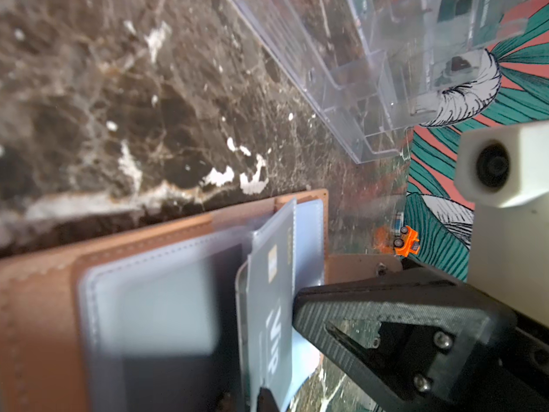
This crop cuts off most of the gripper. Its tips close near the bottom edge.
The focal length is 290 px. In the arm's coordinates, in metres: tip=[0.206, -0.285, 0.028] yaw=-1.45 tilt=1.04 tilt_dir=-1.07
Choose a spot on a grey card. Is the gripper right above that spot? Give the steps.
Grey card: pixel (266, 280)
Spot straight below the gripper: (241, 403)
Error right in the picture ~ 0.014 m
Error up in the picture ~ 0.037 m
Picture right, in the arm's axes = (cos(yaw), sin(yaw)) = (cos(-1.45), sin(-1.45)) = (0.121, -0.993)
Picture up, in the arm's axes = (-sin(yaw), cos(yaw)) = (0.993, 0.121)
Move = error right * picture right + error up * picture up = 0.014 * (0.121, -0.993) + 0.037 * (0.993, 0.121) = (0.038, -0.009) m
New position = tip + move = (0.206, -0.285) + (0.038, -0.009) = (0.244, -0.294) m
Distance to move = sqrt(0.038**2 + (-0.009)**2) = 0.039 m
Lined up (within 0.02 m)? 0.039 >= 0.02, so no
